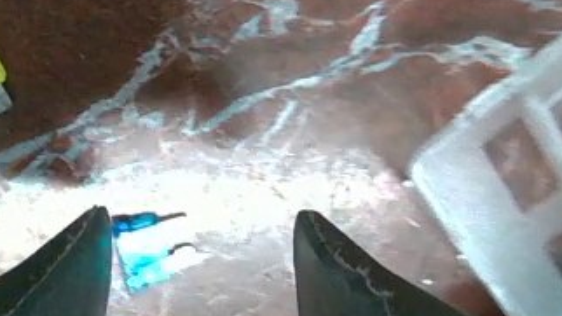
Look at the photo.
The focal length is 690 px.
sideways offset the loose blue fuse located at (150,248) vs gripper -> 0.3 inches to the left
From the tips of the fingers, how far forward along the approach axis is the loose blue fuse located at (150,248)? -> ~0.2 inches
